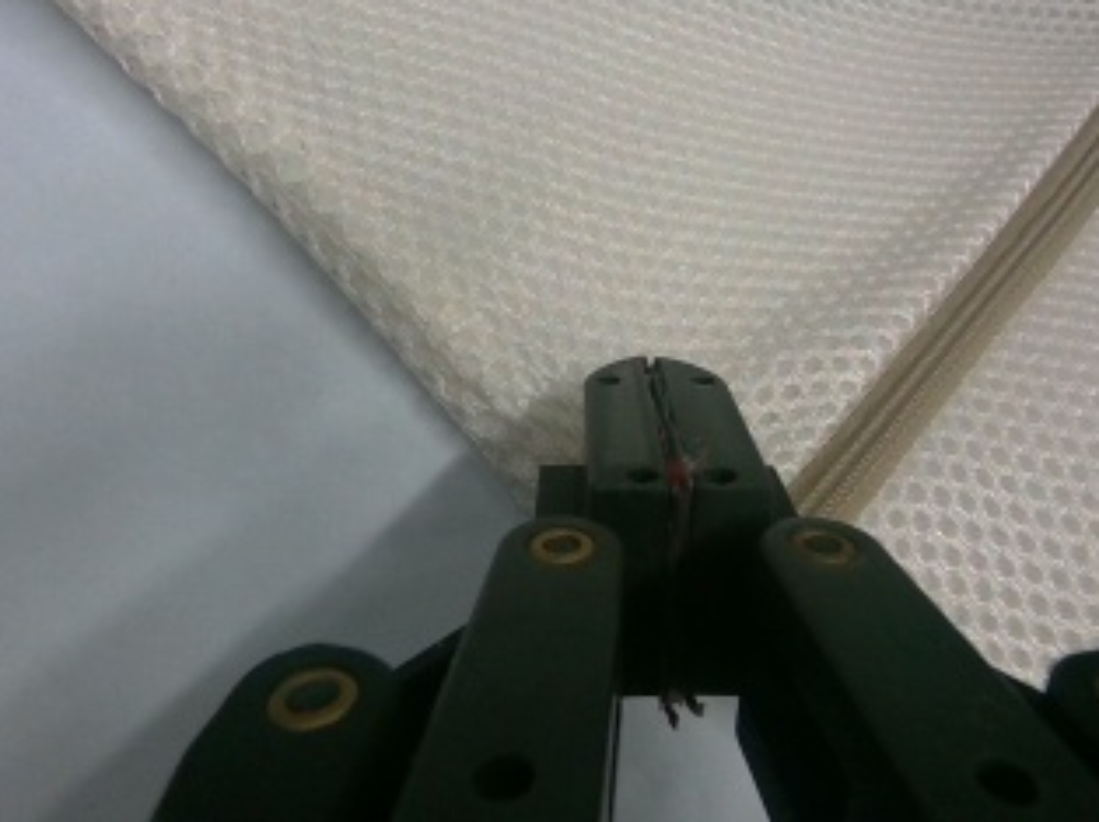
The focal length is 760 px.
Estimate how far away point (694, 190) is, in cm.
12.7
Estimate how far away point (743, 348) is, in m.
0.118
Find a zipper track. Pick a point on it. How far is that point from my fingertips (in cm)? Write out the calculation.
Where the fingertips would meet: at (646, 446), depth ≈ 11.2 cm
Zipper track: at (831, 487), depth ≈ 9.9 cm
Forward = object depth − fingertip depth = 9.9 − 11.2 = -1.3 cm
Right of the fingertips ≈ 2.3 cm
Down from the fingertips ≈ 0.5 cm
Total distance = √(forward² + right² + down²) = √((-1.3)² + 2.3² + 0.5²) = 2.7 cm
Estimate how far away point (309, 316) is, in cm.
10.4
